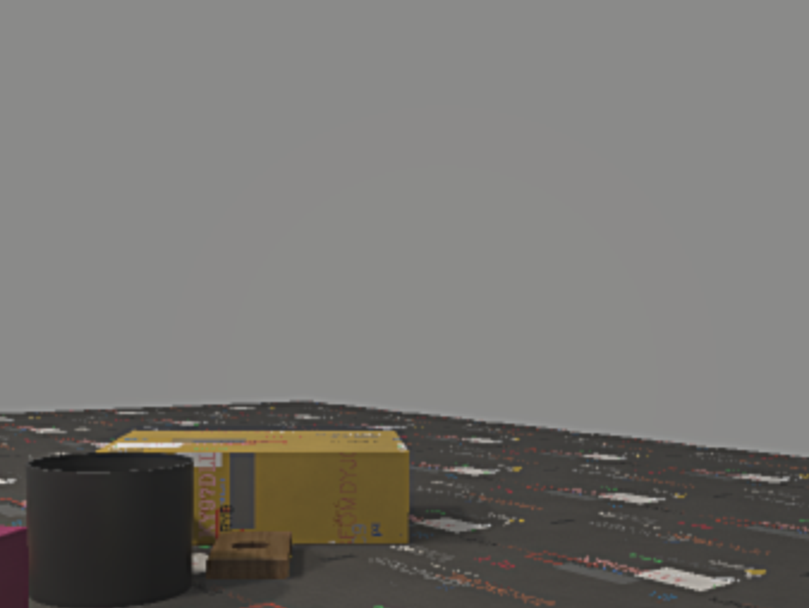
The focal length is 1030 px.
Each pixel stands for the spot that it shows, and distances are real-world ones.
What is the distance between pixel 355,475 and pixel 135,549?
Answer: about 16.8 centimetres
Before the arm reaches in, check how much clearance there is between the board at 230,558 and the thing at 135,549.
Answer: about 0.7 centimetres
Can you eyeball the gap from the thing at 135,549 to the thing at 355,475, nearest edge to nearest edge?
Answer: about 2.0 centimetres
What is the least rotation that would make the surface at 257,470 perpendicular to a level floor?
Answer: about 0 deg
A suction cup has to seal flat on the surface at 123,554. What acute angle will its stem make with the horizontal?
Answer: about 1 deg
